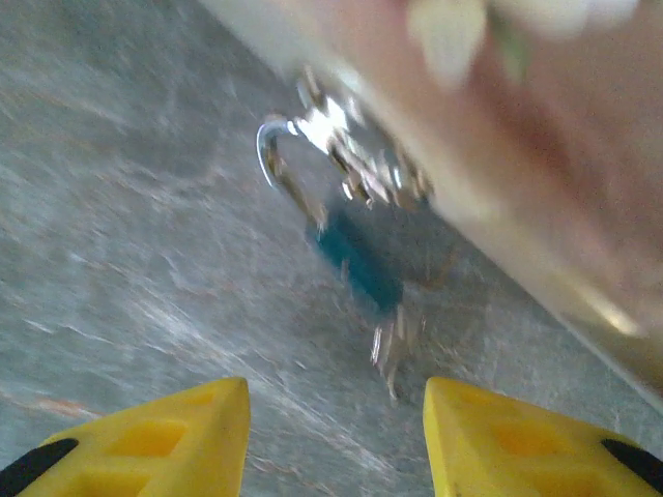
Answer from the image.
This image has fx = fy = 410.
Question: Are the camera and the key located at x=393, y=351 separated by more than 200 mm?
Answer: No.

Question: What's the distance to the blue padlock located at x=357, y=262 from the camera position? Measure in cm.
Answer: Around 12.7 cm.

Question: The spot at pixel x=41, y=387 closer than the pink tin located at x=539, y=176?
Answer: No.

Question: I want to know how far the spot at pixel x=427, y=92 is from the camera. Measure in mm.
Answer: Around 120 mm.

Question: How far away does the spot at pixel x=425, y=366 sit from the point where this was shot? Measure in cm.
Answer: Around 12.6 cm.

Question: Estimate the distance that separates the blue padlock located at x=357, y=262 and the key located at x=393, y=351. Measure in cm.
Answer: Around 3.0 cm.

